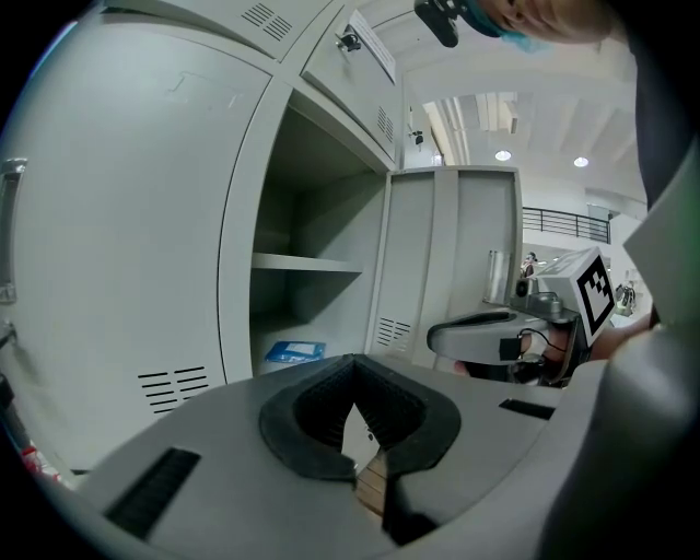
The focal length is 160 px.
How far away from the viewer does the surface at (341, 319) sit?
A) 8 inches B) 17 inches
B) 17 inches
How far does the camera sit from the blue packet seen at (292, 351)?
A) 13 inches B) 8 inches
A) 13 inches
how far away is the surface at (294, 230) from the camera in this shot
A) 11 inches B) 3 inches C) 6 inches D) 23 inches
D) 23 inches
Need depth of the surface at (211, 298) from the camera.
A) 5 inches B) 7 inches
A) 5 inches
